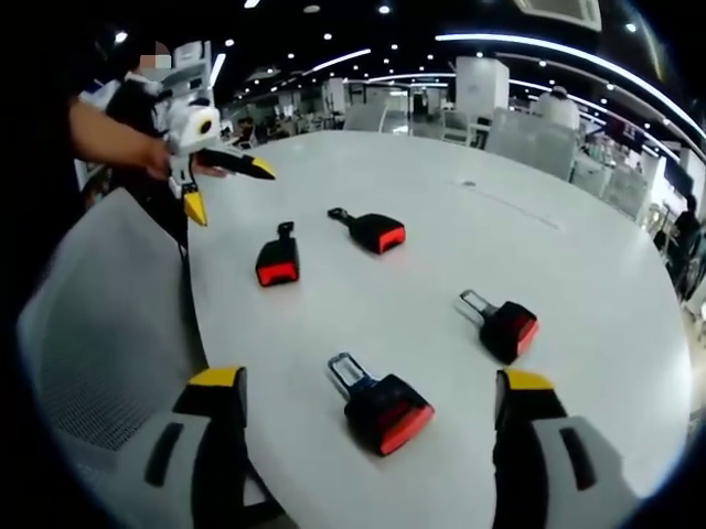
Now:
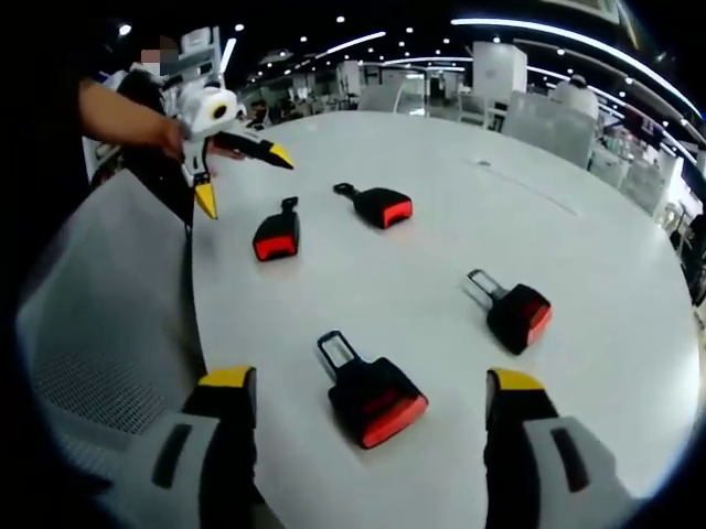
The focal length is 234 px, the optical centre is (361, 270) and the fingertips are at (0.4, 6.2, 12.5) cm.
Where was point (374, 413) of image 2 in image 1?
[388, 423]
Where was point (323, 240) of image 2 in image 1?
[322, 266]
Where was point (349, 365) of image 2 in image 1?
[359, 383]
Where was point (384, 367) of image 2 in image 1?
[393, 383]
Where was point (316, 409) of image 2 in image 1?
[331, 424]
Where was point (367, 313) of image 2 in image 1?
[371, 334]
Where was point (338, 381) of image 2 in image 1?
[351, 398]
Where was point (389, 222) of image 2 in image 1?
[385, 247]
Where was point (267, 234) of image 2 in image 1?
[268, 260]
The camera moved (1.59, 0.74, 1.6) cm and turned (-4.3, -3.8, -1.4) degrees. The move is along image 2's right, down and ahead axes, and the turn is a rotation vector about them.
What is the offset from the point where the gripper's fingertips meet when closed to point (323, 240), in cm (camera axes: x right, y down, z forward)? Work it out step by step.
Match in image 1: (322, 266)
Lens distortion: small
Without the rotation = (322, 266) rotated by (4.3, 3.8, 1.4) degrees = (338, 248)
Parallax in x = 338 − 323 = 15 px
Pixels from centre = 338 − 361 = -23 px
Depth = (focal length × move right − pixels from centre × move ahead) ÷ parallax = (234 × 1.59 − (-23) × 1.6) ÷ 15 = (372.06 − (-36.8)) ÷ 15 = 408.86 ÷ 15 = 27.3 cm
Right of the camera = (x − centre x) × depth ÷ focal length = (323 − 361) × 27.3 ÷ 234 = -4.4 cm
Down from the camera = (y − centre y) × depth ÷ focal length = (240 − 270) × 27.3 ÷ 234 = -3.5 cm
Offset = (right, down, depth) − fingertips = (-4.4, -3.5, 27.3) − (0.4, 6.2, 12.5) = (-4.8, -9.7, 14.8) cm
If I closed now, would that point be between the fingertips? no
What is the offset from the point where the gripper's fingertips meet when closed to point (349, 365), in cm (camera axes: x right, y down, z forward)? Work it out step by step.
Match in image 1: (359, 383)
Lens distortion: small
Without the rotation = (359, 383) rotated by (4.3, 3.8, 1.4) degrees = (372, 362)
Parallax in x = 372 − 349 = 23 px
Pixels from centre = 372 − 361 = 11 px
Depth = (focal length × move right − pixels from centre × move ahead) ÷ parallax = (234 × 1.59 − 11 × 1.6) ÷ 23 = (372.06 − 17.6) ÷ 23 = 354.46 ÷ 23 = 15.4 cm
Right of the camera ≈ -0.8 cm
Down from the camera ≈ 6.7 cm
Offset = (right, down, depth) − fingertips = (-0.8, 6.7, 15.4) − (0.4, 6.2, 12.5) = (-1.2, 0.5, 2.9) cm
If I closed now, would that point be between the fingertips? no
